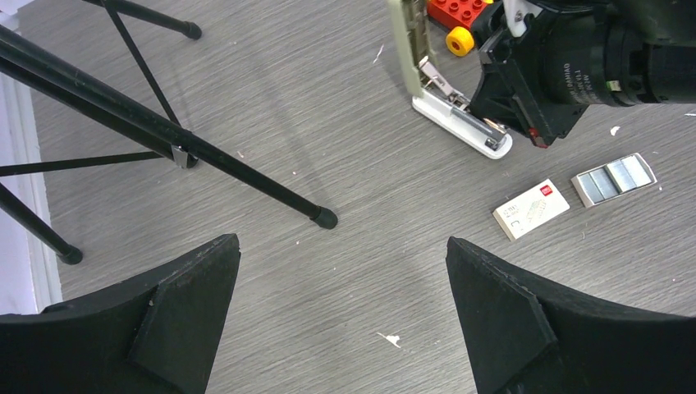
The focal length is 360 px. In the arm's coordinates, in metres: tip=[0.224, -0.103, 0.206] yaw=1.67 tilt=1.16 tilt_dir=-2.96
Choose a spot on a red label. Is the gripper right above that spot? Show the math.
Red label: at (547, 190)
Spot straight below the gripper: (380, 273)
Error right in the image ≈ 0.148 m
Error up in the image ≈ 0.067 m
Image right, in the arm's axes = (cos(yaw), sin(yaw)) = (cos(1.67), sin(1.67)) = (-0.099, 0.995)
Image up, in the arm's axes = (-sin(yaw), cos(yaw)) = (-0.995, -0.099)
Move = error right × image right + error up × image up = 0.148 × (-0.099, 0.995) + 0.067 × (-0.995, -0.099) = (-0.081, 0.141) m
Target = tip + move = (0.224, -0.103) + (-0.081, 0.141) = (0.143, 0.038) m
Distance to move = √((-0.081)² + 0.141²) = 0.163 m
Lined up (within 0.02 m)? 0.163 ≥ 0.02, so no
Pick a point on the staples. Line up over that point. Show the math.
Staples: at (615, 177)
Spot straight below the gripper: (380, 273)
Error right in the image ≈ 0.207 m
Error up in the image ≈ 0.077 m
Image right, in the arm's axes = (cos(yaw), sin(yaw)) = (cos(1.67), sin(1.67)) = (-0.099, 0.995)
Image up, in the arm's axes = (-sin(yaw), cos(yaw)) = (-0.995, -0.099)
Move = error right × image right + error up × image up = 0.207 × (-0.099, 0.995) + 0.077 × (-0.995, -0.099) = (-0.097, 0.198) m
Target = tip + move = (0.224, -0.103) + (-0.097, 0.198) = (0.127, 0.095) m
Distance to move = √((-0.097)² + 0.198²) = 0.220 m
Lined up already (within 0.02 m)? 0.220 ≥ 0.02, so no
